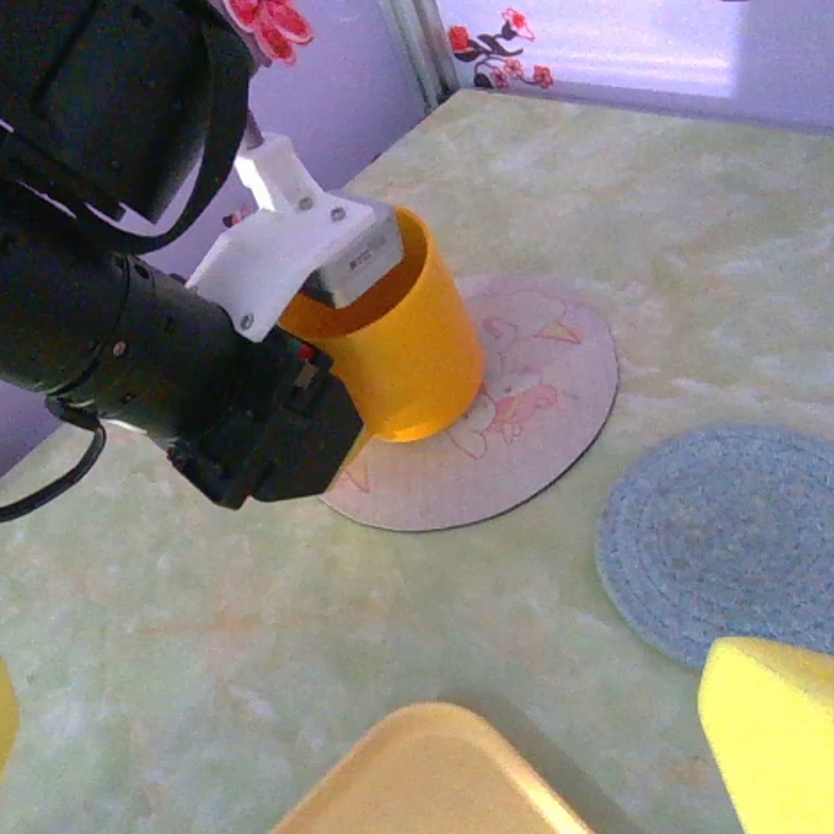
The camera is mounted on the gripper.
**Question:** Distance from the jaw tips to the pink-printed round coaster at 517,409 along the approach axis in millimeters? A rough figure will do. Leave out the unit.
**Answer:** 250

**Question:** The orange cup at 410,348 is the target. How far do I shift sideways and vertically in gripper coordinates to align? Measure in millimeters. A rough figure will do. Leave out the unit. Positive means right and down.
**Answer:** [27, 31]

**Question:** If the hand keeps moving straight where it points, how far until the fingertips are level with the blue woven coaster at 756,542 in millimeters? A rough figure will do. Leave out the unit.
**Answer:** 146

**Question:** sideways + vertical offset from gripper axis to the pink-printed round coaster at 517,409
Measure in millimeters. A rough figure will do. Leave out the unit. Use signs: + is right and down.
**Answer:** [86, 75]

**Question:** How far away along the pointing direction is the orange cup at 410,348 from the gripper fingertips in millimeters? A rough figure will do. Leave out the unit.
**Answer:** 217

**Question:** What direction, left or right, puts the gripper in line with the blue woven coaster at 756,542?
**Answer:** right

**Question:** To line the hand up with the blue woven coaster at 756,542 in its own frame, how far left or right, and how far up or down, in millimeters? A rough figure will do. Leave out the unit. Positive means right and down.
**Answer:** [155, 83]

